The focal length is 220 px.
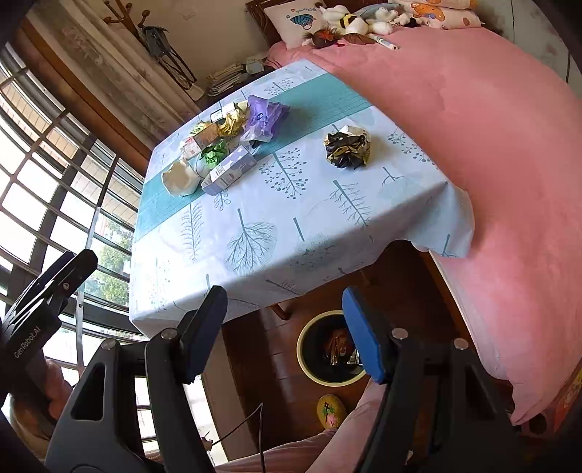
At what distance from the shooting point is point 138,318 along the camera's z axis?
0.369 metres

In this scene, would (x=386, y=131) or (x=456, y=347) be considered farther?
(x=386, y=131)

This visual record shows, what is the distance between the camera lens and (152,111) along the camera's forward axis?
0.875m

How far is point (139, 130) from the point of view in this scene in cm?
88.9

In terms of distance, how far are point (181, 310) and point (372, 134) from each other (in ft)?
1.486

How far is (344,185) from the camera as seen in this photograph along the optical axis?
0.311 metres

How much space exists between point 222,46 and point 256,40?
24.5 cm

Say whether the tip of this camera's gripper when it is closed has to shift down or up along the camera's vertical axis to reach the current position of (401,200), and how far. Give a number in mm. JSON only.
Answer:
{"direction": "up", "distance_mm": 73}

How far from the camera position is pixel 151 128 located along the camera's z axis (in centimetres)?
92.1

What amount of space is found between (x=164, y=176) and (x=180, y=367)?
423mm

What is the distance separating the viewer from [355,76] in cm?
65.1

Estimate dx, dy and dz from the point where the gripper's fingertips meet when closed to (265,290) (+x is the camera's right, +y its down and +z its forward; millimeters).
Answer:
(-34, 64, 224)

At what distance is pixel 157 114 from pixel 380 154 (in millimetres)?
1105

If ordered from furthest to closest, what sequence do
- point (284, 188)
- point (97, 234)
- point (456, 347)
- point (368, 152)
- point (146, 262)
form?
1. point (97, 234)
2. point (146, 262)
3. point (284, 188)
4. point (368, 152)
5. point (456, 347)

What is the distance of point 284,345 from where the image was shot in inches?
33.23

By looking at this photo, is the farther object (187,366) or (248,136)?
(248,136)

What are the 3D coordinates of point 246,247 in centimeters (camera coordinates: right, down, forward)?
(-5.8, 2.9, 32.9)

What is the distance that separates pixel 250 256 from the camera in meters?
0.319

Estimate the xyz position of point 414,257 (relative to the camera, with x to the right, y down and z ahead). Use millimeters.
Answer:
(510, 117, 785)

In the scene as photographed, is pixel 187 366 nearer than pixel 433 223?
Yes

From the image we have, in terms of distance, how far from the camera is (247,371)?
83.6 centimetres

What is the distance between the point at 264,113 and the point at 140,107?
886 millimetres

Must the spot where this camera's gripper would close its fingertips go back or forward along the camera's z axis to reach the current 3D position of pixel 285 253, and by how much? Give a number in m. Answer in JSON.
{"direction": "forward", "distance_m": 0.170}

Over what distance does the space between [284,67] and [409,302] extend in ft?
3.112

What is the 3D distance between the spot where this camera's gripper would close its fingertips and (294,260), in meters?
0.169

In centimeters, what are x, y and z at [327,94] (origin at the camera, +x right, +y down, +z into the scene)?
(9.4, -30.0, 43.5)

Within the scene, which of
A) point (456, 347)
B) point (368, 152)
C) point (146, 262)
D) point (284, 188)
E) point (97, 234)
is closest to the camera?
point (456, 347)
